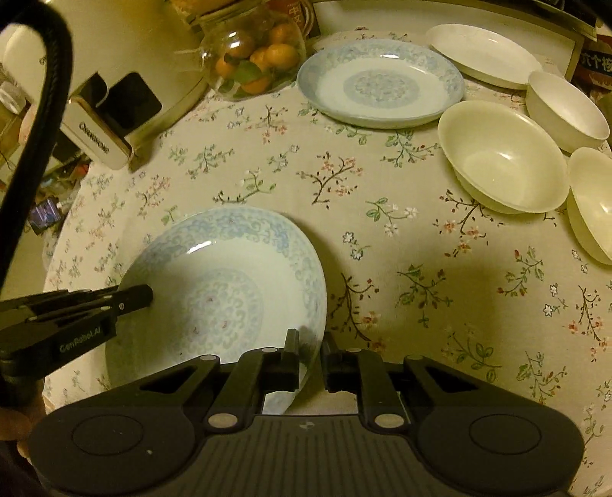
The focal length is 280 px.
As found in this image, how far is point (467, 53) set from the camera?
27.4 cm

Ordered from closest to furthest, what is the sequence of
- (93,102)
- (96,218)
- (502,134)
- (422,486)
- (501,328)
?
(422,486) < (501,328) < (502,134) < (93,102) < (96,218)

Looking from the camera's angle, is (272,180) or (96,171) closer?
(272,180)

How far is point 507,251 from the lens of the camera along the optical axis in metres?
0.179

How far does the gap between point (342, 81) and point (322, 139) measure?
0.344 feet

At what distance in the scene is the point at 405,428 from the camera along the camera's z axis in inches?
2.03

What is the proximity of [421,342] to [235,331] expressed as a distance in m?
0.122

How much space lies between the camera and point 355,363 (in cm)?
9.1

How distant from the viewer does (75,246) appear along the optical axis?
302 millimetres

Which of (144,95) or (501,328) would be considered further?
(144,95)

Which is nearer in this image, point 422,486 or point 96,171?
point 422,486

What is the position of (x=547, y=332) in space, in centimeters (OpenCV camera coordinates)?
(17.7, 4.7, 15.0)

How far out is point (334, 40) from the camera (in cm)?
32.3

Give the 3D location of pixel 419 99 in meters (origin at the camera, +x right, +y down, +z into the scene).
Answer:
(0.121, -0.184, 0.250)

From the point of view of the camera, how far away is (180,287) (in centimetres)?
19.5

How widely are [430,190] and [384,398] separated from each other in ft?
0.639

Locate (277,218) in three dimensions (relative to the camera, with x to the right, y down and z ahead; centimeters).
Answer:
(-1.9, -3.2, 17.5)

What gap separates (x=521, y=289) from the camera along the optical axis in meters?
0.167

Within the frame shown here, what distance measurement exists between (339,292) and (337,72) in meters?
0.273

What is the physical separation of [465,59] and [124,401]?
1.553 feet

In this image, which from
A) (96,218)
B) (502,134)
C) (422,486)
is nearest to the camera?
(422,486)

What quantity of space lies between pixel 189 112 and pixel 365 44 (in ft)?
0.838

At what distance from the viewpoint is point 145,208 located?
27.9 centimetres
